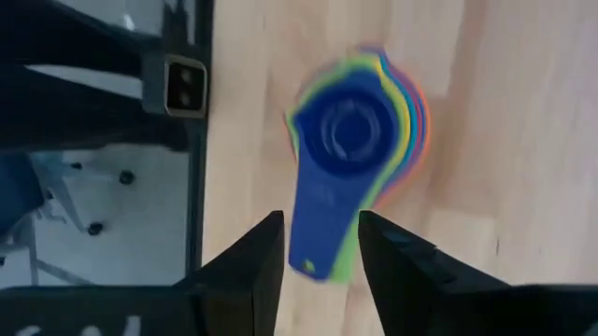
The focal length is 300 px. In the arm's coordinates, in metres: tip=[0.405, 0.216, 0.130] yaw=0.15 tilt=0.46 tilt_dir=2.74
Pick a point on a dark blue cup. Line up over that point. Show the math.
Dark blue cup: pixel (338, 148)
Spot straight below the gripper: (359, 191)
Error right in the picture ≈ -0.015 m
Error up in the picture ≈ 0.021 m
Picture right, in the arm's axes = (cos(yaw), sin(yaw)) = (cos(0.15), sin(0.15)) = (0.989, 0.149)
Picture up, in the arm's axes = (-sin(yaw), cos(yaw)) = (-0.149, 0.989)
Move = error right · picture right + error up · picture up = -0.015 · (0.989, 0.149) + 0.021 · (-0.149, 0.989) = (-0.018, 0.019) m
Goal = tip + move = (0.405, 0.216) + (-0.018, 0.019) = (0.387, 0.235) m
Distance to move = √((-0.018)² + 0.019²) = 0.026 m
Lined up to begin with (within 0.02 m)? 0.026 ≥ 0.02, so no
